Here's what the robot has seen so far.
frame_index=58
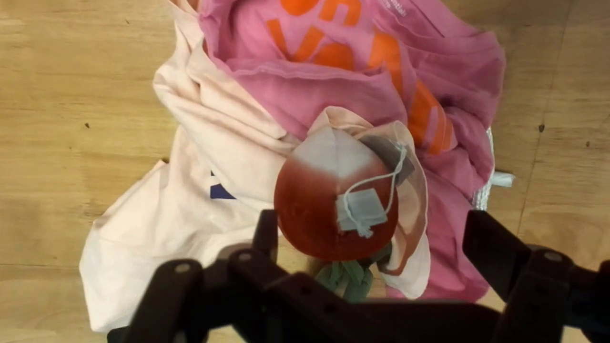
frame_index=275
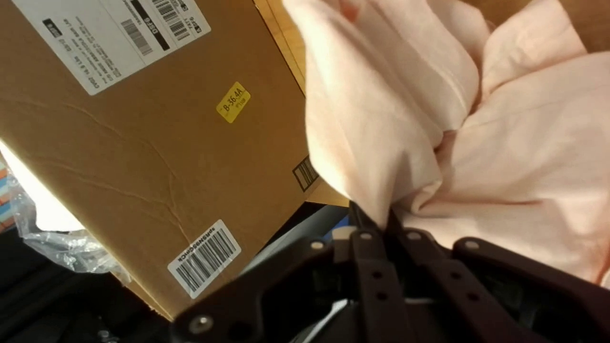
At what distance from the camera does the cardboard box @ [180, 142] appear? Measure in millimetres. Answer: 378 mm
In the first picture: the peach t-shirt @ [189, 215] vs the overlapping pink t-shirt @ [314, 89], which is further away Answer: the peach t-shirt
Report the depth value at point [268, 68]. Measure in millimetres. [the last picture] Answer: 465 mm
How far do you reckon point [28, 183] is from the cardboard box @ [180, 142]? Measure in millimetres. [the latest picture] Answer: 209 mm
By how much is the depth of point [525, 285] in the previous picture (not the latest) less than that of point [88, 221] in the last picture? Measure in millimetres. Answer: 222 mm
